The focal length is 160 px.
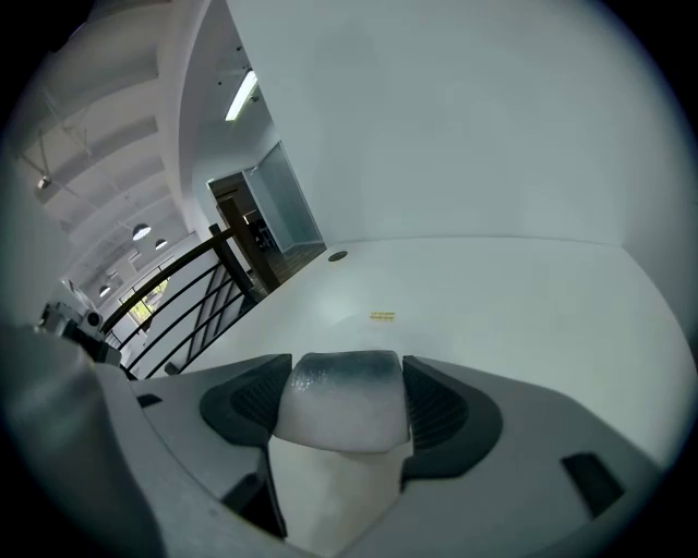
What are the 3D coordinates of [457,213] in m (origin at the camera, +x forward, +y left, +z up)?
(0.342, -0.269, 0.157)

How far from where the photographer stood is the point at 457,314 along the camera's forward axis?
0.205 metres

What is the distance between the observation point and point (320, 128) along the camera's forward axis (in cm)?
38.0

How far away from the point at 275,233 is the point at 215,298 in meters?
2.629

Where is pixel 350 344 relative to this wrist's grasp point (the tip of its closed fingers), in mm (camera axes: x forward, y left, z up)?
(121, -11, -46)

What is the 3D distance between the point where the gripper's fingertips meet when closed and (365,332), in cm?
13.9

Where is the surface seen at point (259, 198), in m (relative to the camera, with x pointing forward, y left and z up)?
(4.090, 2.527, 2.245)

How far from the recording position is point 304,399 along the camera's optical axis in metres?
0.066

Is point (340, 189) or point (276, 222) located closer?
point (340, 189)

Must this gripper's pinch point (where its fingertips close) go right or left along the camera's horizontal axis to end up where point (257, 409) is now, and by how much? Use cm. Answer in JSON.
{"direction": "left", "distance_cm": 3.2}

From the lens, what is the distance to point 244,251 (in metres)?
1.512

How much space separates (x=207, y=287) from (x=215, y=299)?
0.935 feet

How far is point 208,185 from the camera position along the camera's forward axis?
301.9cm

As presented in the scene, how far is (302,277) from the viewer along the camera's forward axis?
1.542 feet

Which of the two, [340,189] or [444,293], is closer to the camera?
[444,293]

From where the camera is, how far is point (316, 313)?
0.316 m

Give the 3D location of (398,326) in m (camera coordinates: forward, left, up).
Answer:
(0.226, -0.074, -0.071)

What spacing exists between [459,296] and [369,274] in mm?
197

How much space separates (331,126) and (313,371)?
555mm

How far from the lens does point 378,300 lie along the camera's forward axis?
290 millimetres

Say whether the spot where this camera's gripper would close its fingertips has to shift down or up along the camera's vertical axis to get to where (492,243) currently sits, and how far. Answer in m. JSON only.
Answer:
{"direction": "up", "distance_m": 0.131}

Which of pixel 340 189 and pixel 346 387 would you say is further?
pixel 340 189

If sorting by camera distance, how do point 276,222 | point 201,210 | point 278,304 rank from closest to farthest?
point 278,304
point 201,210
point 276,222

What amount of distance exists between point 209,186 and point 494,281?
5322 millimetres

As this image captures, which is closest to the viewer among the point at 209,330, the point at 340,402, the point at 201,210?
the point at 340,402

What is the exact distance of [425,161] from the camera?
31.3cm

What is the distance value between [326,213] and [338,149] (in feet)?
0.712
